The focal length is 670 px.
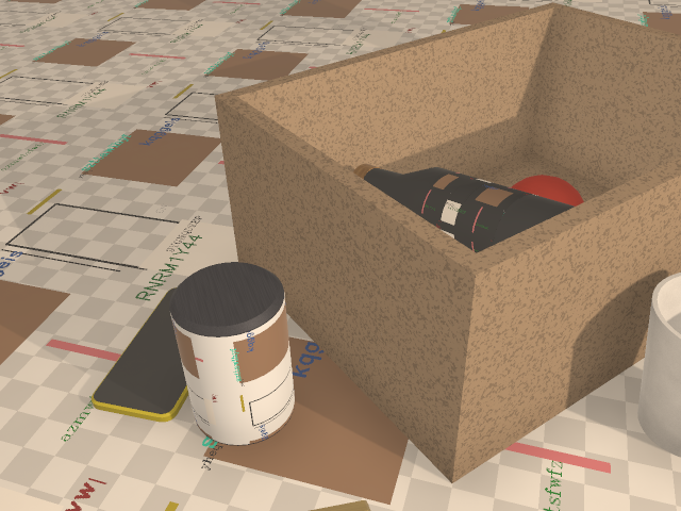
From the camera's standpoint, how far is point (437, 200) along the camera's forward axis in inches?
20.04

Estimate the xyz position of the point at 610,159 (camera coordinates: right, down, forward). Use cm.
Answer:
(28.4, -10.2, 71.4)

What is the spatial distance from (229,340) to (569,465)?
239 mm

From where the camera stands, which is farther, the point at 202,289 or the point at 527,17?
the point at 527,17

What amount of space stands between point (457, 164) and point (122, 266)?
0.367 m

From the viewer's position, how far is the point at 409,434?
46.2 cm

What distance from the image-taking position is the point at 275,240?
21.29 inches

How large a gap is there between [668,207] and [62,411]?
444 millimetres

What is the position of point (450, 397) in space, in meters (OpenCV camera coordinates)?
(0.065, 0.084, 0.399)

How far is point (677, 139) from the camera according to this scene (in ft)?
2.111

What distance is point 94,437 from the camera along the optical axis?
47.2cm

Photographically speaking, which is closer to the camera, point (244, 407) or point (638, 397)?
point (244, 407)

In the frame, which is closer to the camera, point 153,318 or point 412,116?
point 153,318

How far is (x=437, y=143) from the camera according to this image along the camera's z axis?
70.0 cm

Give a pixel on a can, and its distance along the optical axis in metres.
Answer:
(235, 351), 0.408 metres

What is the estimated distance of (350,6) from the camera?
1.340 m

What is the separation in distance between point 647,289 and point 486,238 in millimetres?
114

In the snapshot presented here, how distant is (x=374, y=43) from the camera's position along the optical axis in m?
1.154
